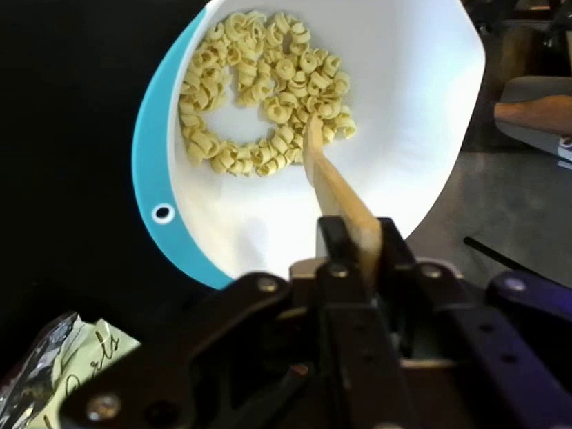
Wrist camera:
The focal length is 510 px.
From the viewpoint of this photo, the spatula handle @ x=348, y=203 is 173 mm away.
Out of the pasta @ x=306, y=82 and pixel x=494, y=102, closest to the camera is the pasta @ x=306, y=82.
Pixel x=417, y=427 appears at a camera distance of 73 mm.
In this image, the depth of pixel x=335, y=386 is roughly 84 mm.
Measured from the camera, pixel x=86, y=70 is 426 mm away.
